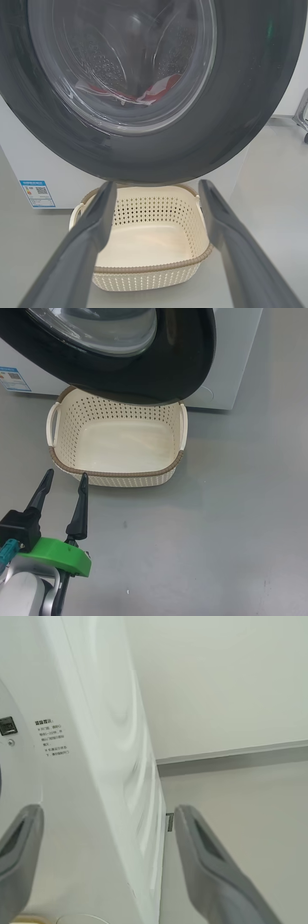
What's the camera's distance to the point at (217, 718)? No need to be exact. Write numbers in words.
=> Forty inches
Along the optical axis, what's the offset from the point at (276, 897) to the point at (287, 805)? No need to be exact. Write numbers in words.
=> Ten inches
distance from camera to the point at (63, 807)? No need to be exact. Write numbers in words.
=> Seventeen inches
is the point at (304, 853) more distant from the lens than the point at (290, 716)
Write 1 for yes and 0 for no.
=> 0
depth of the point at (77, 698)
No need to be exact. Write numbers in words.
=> Fifteen inches
